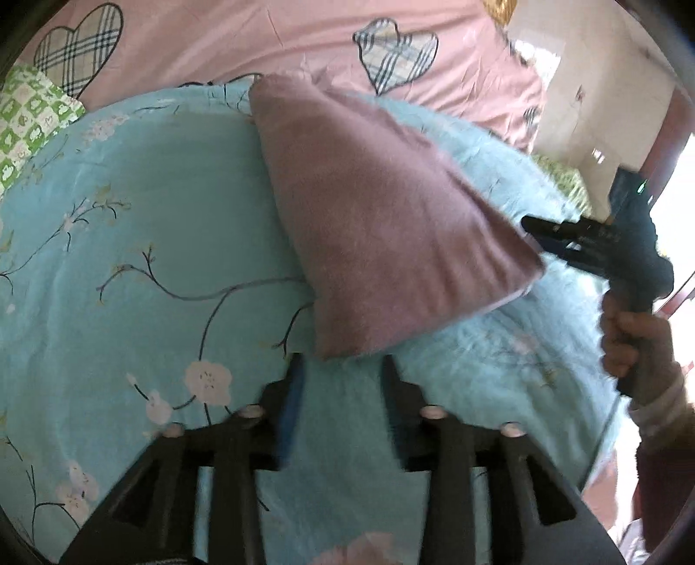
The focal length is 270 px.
Q: How far away does the spot at (240, 195) sit from the point where this was shot (mm)?
A: Close to 204 millimetres.
Q: In this picture, how far from the camera is the spot at (191, 138) (mm)?
A: That's 229 millimetres.
Q: Distance of the spot at (175, 175) from camera < 500 millimetres?
A: yes
Q: Measure how far the spot at (175, 175) and the spot at (240, 195) are from each other. Answer in mm.
A: Looks like 78 millimetres.
